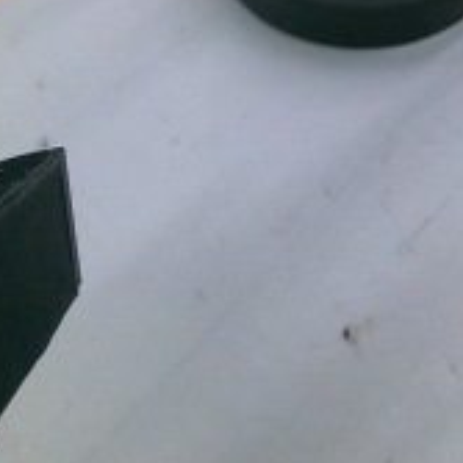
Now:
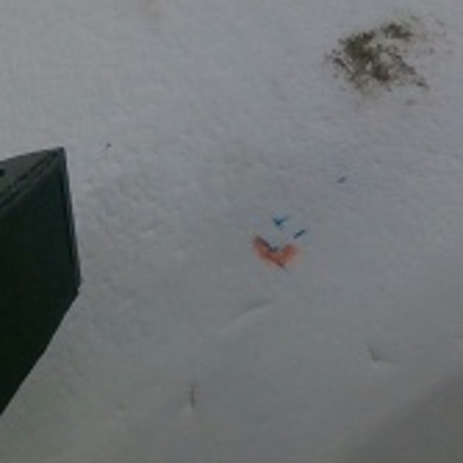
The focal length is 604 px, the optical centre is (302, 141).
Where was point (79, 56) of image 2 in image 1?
out of view
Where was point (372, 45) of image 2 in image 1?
out of view
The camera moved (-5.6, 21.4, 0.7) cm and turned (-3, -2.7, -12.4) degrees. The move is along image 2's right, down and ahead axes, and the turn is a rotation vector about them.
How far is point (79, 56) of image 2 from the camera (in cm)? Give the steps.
In image 1: out of view, so can't triangulate
Depth ≈ 14.5 cm
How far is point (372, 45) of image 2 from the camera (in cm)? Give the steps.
In image 1: out of view, so can't triangulate
Depth ≈ 14.9 cm
